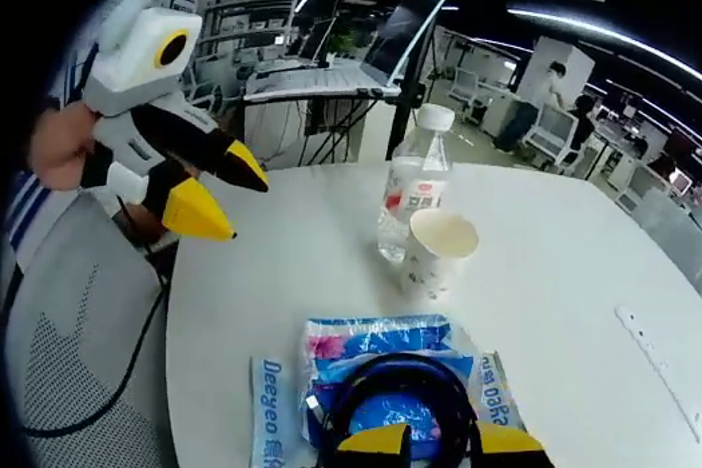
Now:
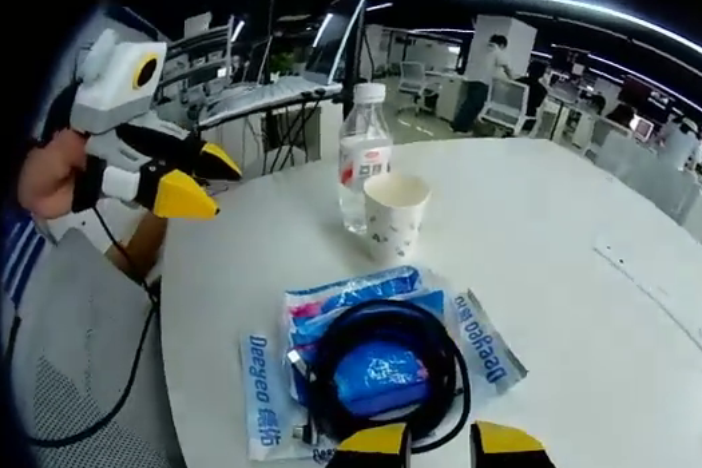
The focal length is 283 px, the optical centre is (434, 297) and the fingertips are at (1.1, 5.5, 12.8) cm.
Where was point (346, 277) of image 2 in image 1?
[375, 314]
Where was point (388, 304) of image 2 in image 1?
[415, 358]
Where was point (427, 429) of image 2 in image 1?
out of view
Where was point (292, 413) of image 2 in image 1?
[299, 449]
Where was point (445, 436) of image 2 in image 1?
out of view
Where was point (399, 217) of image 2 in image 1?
[441, 265]
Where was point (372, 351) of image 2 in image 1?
[390, 402]
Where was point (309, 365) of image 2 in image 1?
[327, 413]
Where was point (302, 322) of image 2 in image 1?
[325, 365]
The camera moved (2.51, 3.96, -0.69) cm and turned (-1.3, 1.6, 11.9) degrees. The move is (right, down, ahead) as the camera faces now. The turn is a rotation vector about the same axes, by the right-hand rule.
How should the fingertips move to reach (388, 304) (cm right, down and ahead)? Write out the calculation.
Same point in image 1: (415, 358)
Lens distortion: small
With the camera's turn undone = (415, 358) rotated by (1.3, -1.6, -11.9) degrees = (420, 355)
Parallax in y = 355 - 304 = 51 px
Pixels from centre = 355 - 297 = 58 px
Depth = (focal length * move down - pixels from centre * move ahead) / parallax = (283 * 3.96 - 58 * (-0.69)) / 51 = (1120.68 - (-40.02)) / 51 = 1160.7 / 51 = 22.8 cm
Right of the camera = (x - centre x) * depth / focal length = (388 - 434) * 22.8 / 283 = -3.7 cm
Down from the camera = (y - centre y) * depth / focal length = (304 - 297) * 22.8 / 283 = 0.6 cm
From the fingertips = (right, down, depth) - fingertips = (-3.7, 0.6, 22.8) - (1.1, 5.5, 12.8) = (-4.8, -4.9, 10.0) cm
Would the fingertips close on that exact spot? no
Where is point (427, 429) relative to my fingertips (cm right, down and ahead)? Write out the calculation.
Same point in image 1: out of view, so can't triangulate
Depth by eye ≈ 17.8 cm
Right of the camera ≈ -0.5 cm
Down from the camera ≈ 9.0 cm
From the fingertips = (right, down, depth) - fingertips = (-0.5, 9.0, 17.8) - (1.1, 5.5, 12.8) = (-1.6, 3.5, 5.0) cm
Would the fingertips close on that exact spot? no
